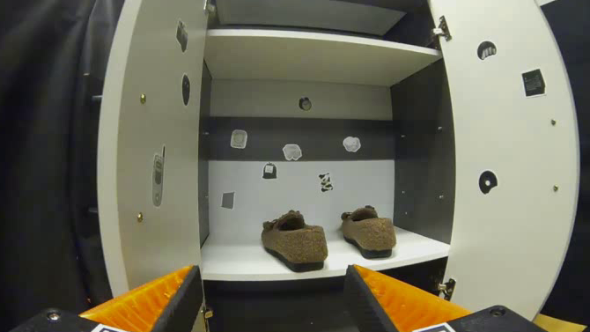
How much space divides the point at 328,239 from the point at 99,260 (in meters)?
0.613

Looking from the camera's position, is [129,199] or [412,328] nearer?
[412,328]

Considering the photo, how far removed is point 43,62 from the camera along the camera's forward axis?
0.429 meters

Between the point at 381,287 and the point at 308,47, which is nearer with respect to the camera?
the point at 381,287

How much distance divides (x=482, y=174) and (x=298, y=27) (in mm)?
602

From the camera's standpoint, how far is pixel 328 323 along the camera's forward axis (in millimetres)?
517

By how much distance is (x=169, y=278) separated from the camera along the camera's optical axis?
4.97 inches

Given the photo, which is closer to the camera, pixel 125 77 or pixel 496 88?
pixel 125 77

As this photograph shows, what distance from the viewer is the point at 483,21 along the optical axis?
34.7cm

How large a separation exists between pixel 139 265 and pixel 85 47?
78.7 cm

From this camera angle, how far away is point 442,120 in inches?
20.48

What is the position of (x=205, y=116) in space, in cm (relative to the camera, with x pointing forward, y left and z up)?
(57.6, 19.2, 12.0)

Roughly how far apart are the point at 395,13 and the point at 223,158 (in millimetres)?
598

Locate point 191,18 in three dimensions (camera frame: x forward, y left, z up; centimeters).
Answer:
(29.3, 12.9, 21.2)

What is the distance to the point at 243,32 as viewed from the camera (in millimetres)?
436

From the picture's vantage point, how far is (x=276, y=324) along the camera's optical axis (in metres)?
0.506

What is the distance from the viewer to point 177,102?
0.902 ft

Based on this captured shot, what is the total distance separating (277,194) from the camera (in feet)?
2.234

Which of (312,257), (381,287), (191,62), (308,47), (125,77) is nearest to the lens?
(381,287)

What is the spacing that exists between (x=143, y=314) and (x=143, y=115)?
0.157 metres

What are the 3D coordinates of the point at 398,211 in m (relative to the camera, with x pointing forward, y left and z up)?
(0.713, -0.278, -0.142)

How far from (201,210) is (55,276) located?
45.4 centimetres

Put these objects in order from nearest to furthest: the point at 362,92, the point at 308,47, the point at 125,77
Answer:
the point at 125,77, the point at 308,47, the point at 362,92
